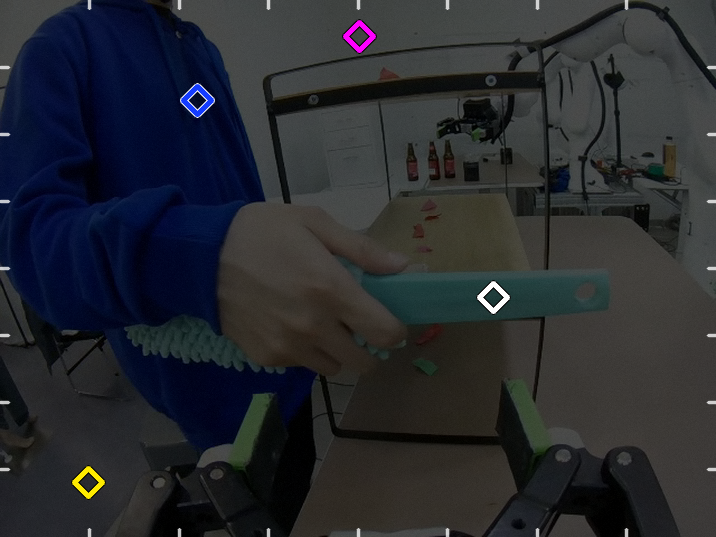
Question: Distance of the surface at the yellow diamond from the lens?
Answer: 1.300 metres

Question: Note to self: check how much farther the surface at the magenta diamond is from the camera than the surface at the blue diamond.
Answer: 2.659 metres

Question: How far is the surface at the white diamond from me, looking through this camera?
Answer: 0.213 metres

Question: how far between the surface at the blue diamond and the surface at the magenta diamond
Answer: 3.248 metres

